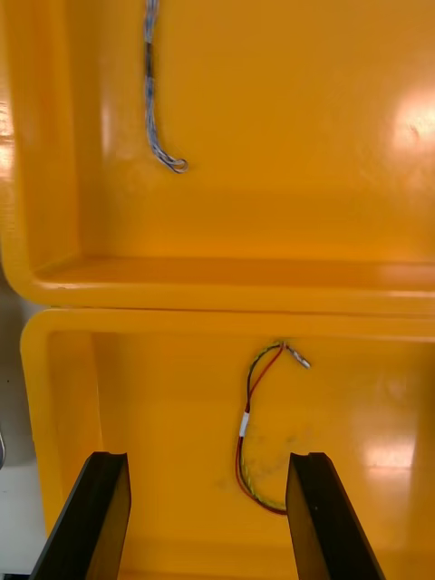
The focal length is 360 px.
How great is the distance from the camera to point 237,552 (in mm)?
327

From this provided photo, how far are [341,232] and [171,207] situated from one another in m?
0.122

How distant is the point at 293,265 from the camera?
253mm

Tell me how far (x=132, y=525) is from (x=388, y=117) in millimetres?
392

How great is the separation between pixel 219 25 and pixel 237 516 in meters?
0.382

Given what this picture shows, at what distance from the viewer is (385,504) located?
1.006 ft

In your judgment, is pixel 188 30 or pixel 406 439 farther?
pixel 406 439

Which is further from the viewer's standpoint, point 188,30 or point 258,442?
point 258,442

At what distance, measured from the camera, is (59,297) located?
0.208 meters

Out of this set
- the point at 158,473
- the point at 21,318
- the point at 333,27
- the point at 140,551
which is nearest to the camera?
the point at 333,27

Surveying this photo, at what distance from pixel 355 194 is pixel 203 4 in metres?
0.157

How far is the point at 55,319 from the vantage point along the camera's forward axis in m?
0.211

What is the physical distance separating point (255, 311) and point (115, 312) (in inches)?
3.19

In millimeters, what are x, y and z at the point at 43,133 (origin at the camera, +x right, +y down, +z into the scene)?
(-100, -95, 215)

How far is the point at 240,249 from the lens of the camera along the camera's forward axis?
260 mm

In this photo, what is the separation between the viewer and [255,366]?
28.1 cm

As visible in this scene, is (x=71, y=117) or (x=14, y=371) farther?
(x=14, y=371)

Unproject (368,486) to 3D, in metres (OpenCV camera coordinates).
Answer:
(0.136, 0.168, 0.303)

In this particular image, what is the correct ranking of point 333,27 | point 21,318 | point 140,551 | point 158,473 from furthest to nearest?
1. point 140,551
2. point 158,473
3. point 21,318
4. point 333,27

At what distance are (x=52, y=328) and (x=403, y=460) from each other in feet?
0.967

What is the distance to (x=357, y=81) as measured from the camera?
0.754ft

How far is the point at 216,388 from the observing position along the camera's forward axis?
0.288 meters

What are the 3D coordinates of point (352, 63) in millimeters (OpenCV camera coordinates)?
(92, -145, 227)
